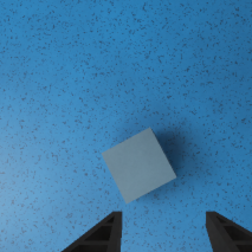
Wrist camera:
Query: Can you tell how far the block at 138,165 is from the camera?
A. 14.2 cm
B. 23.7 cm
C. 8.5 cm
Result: B.
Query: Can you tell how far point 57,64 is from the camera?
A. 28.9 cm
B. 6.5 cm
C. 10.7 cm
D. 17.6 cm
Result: A.
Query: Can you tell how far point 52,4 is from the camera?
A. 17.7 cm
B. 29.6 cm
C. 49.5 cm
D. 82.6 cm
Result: B.
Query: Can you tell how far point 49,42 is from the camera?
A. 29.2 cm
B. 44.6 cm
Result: A.
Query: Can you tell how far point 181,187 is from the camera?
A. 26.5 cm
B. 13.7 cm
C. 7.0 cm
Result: A.
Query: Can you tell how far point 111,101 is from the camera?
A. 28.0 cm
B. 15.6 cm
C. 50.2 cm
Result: A.
